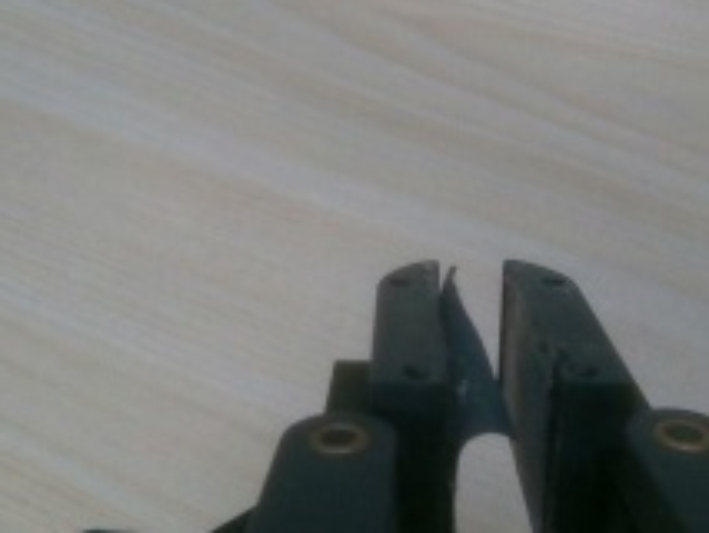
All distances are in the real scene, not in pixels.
How far is pixel column 634, row 274 located from pixel column 534, row 181? Use a full sentence.
=> The vector from pixel column 634, row 274 to pixel column 534, row 181 has a length of 3.6 centimeters.
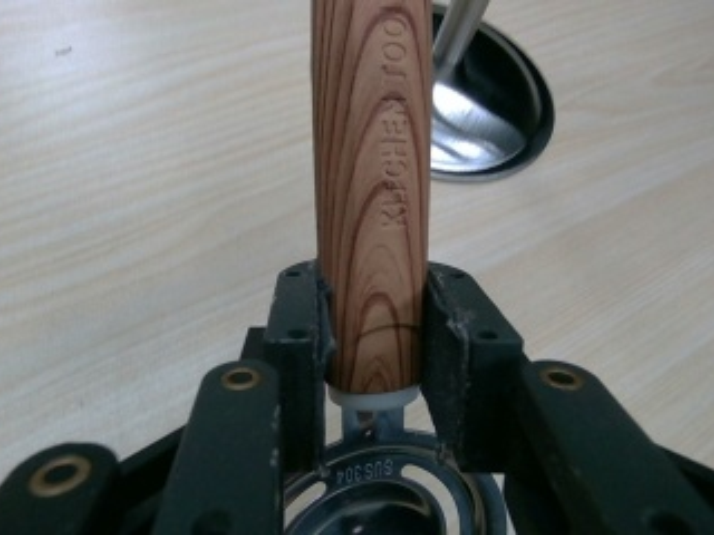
How far is pixel column 172, row 67 located from pixel column 349, row 268? Use a full sentence.
=> The vector from pixel column 172, row 67 to pixel column 349, row 268 has a length of 22.3 centimeters.
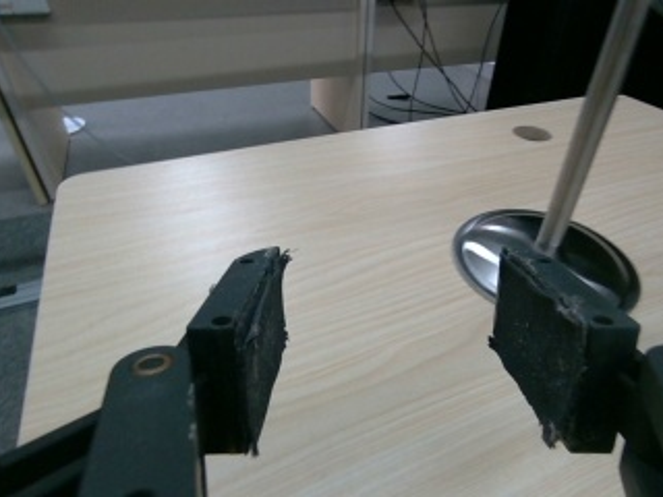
How far is pixel column 289, row 56 located from pixel column 88, row 398? Use a full sentence.
=> The vector from pixel column 289, row 56 to pixel column 88, row 398 has a length of 155.9 centimeters.
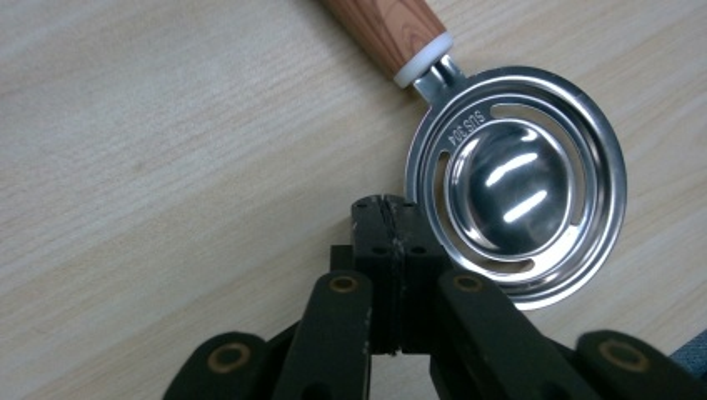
How far is pixel column 149, row 117 located from pixel column 489, row 144? Use a full sentence.
=> The vector from pixel column 149, row 117 to pixel column 489, row 144 has a length of 11.7 centimeters.
